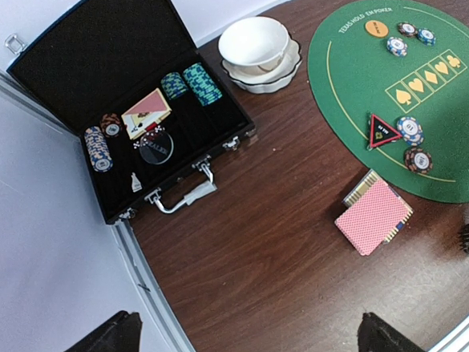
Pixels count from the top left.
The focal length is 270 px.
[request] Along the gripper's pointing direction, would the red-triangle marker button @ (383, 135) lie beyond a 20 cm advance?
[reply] Yes.
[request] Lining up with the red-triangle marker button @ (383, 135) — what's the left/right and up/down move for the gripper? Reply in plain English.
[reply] Roughly 21.7 cm right and 1.2 cm up.
